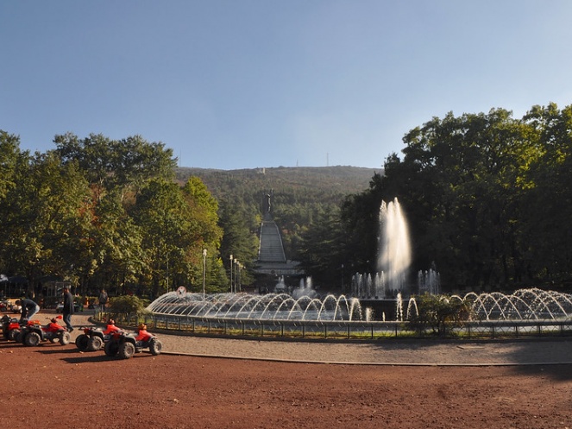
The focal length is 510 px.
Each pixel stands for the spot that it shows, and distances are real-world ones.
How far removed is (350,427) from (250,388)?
3.24 metres

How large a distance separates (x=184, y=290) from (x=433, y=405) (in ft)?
68.6

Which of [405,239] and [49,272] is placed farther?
[405,239]

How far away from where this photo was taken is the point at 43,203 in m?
39.9

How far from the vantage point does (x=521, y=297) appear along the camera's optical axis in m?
32.3

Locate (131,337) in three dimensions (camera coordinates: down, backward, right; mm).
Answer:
(3442, -14209, -4309)

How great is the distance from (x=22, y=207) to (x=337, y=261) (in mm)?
45439

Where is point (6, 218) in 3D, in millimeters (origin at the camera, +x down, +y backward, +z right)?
(336, -39522, -21732)

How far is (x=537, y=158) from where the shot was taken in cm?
4674

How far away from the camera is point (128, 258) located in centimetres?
3941

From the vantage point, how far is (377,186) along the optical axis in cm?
5727

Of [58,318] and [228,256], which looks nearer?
[58,318]

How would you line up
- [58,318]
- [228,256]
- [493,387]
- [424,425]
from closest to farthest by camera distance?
[424,425] → [493,387] → [58,318] → [228,256]

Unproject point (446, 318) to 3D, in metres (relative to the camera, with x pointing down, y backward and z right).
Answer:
(3.69, -18.22, 5.71)

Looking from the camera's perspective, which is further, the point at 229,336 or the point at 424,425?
the point at 229,336

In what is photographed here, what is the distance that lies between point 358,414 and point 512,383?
4.43 meters

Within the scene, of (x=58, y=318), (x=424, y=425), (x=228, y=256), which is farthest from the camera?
(x=228, y=256)

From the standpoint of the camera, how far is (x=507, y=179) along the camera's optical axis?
148 feet

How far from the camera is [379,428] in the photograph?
7753mm

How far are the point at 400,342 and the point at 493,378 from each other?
5.85m

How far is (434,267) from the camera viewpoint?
5046 centimetres

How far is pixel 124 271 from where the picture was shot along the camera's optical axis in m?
40.2

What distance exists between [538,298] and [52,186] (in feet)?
119
